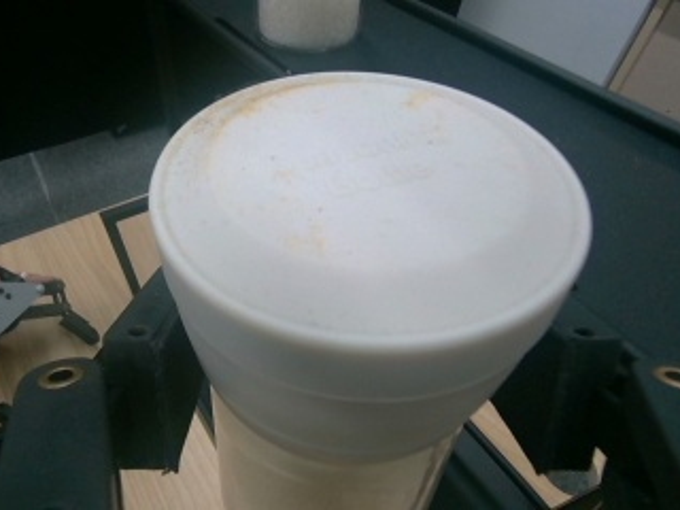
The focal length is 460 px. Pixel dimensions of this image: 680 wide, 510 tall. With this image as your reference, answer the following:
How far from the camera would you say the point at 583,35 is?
147.8cm

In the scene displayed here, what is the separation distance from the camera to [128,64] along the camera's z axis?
142.5cm

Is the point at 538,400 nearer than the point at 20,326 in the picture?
Yes

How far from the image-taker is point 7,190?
56.51 inches

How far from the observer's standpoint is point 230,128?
0.242 feet

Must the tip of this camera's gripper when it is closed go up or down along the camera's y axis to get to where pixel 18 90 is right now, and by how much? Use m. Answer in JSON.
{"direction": "up", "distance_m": 0.478}

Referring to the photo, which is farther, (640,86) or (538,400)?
(640,86)

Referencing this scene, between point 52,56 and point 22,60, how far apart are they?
0.08 meters

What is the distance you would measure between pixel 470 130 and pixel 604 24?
167.3cm

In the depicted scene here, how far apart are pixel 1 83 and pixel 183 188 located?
153.0 cm

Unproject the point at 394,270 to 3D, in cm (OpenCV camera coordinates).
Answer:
(0.7, 0.2, 5.9)

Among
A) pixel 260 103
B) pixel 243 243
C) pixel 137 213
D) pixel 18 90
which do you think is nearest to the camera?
pixel 243 243

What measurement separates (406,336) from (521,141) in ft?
0.14

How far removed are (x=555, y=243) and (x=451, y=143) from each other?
2.3cm

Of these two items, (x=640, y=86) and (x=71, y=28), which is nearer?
(x=71, y=28)

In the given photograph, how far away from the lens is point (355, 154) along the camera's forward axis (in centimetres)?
7.3

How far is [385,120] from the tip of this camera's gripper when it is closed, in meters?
0.04

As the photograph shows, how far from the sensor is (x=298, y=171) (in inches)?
2.71

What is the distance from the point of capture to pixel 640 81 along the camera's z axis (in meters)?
1.37

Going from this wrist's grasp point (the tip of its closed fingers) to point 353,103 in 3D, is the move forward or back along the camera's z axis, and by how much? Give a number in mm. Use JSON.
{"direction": "back", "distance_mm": 31}

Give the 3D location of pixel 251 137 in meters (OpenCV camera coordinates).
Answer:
(-0.014, -0.019, 0.073)

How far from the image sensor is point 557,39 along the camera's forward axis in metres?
1.55

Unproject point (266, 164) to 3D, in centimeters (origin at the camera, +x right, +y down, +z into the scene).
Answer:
(-1.1, -1.4, 6.9)

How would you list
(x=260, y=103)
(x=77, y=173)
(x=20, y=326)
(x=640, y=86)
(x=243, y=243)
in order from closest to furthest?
(x=243, y=243) < (x=260, y=103) < (x=20, y=326) < (x=640, y=86) < (x=77, y=173)

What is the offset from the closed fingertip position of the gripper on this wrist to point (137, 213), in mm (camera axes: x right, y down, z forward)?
(-185, -45, 297)

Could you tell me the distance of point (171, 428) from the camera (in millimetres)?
76

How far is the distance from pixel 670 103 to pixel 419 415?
1.61 meters
